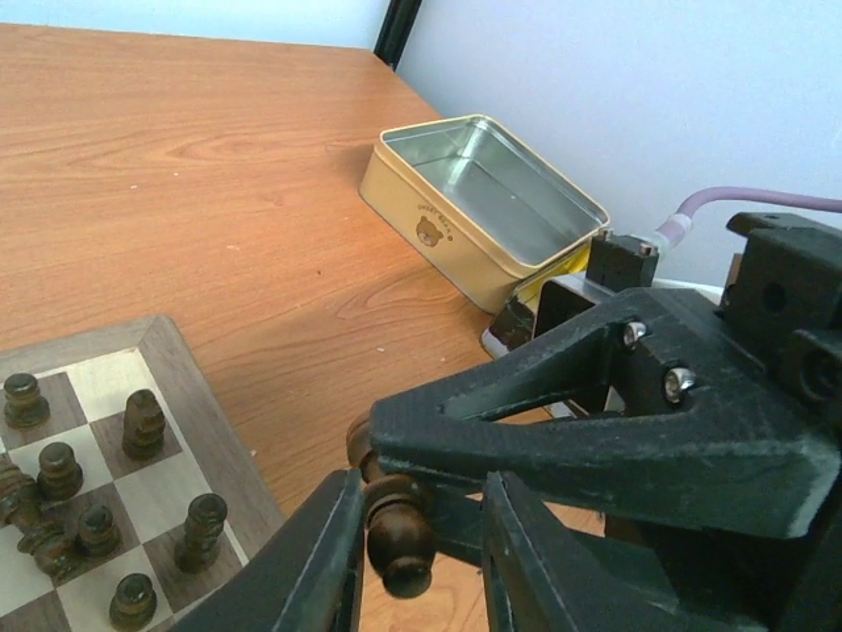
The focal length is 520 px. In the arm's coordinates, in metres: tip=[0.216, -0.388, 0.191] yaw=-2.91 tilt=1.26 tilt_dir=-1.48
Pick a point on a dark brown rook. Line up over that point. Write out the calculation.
Dark brown rook: pixel (28, 408)
Spot straight below the gripper: (418, 511)
Error right in the image ≈ -0.118 m
Error up in the image ≈ 0.079 m
Image right, in the arm's axes = (cos(yaw), sin(yaw)) = (cos(-2.91), sin(-2.91)) = (-0.973, -0.230)
Image up, in the arm's axes = (-sin(yaw), cos(yaw)) = (0.230, -0.973)
Move = error right × image right + error up × image up = -0.118 × (-0.973, -0.230) + 0.079 × (0.230, -0.973) = (0.133, -0.050) m
New position = tip + move = (0.216, -0.388) + (0.133, -0.050) = (0.349, -0.438) m
Distance to move = √(0.133² + (-0.050)²) = 0.142 m
Lined up to begin with (within 0.02 m)? 0.142 ≥ 0.02, so no
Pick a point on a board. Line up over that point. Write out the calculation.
Board: pixel (88, 371)
Spot straight below the gripper: (418, 511)
Error right in the image ≈ -0.109 m
Error up in the image ≈ 0.111 m
Image right, in the arm's axes = (cos(yaw), sin(yaw)) = (cos(-2.91), sin(-2.91)) = (-0.973, -0.230)
Image up, in the arm's axes = (-sin(yaw), cos(yaw)) = (0.230, -0.973)
Move = error right × image right + error up × image up = -0.109 × (-0.973, -0.230) + 0.111 × (0.230, -0.973) = (0.132, -0.083) m
New position = tip + move = (0.216, -0.388) + (0.132, -0.083) = (0.348, -0.471) m
Distance to move = √(0.132² + (-0.083)²) = 0.156 m
Lined up to begin with (within 0.02 m)? 0.156 ≥ 0.02, so no
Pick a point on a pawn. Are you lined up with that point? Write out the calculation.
Pawn: pixel (59, 477)
Spot straight below the gripper: (418, 511)
Error right in the image ≈ -0.094 m
Error up in the image ≈ 0.053 m
Image right, in the arm's axes = (cos(yaw), sin(yaw)) = (cos(-2.91), sin(-2.91)) = (-0.973, -0.230)
Image up, in the arm's axes = (-sin(yaw), cos(yaw)) = (0.230, -0.973)
Move = error right × image right + error up × image up = -0.094 × (-0.973, -0.230) + 0.053 × (0.230, -0.973) = (0.104, -0.030) m
New position = tip + move = (0.216, -0.388) + (0.104, -0.030) = (0.320, -0.418) m
Distance to move = √(0.104² + (-0.030)²) = 0.108 m
Lined up (within 0.02 m)? 0.108 ≥ 0.02, so no
